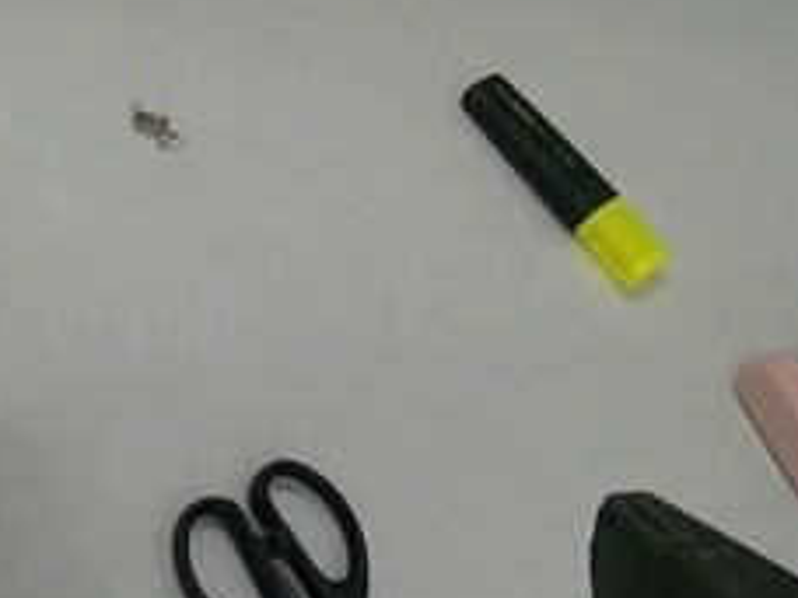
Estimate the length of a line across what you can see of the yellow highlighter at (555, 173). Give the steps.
Real size ≈ 10.6 cm
Opposite edges: (469, 87), (657, 275)
Size in the image = √((657 - 469)² + (275 - 87)²) = 266 px
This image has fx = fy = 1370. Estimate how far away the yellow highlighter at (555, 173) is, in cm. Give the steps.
Distance from the camera = focal length × real size / size in the image = 1370 × 10.6 / 266 = 54.6 cm
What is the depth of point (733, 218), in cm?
58.0
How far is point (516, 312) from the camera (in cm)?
51.9
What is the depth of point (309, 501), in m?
0.45
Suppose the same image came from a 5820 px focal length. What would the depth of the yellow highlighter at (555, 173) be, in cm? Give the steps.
Distance from the camera = focal length × real size / size in the image = 5820 × 10.6 / 266 = 231.9 cm
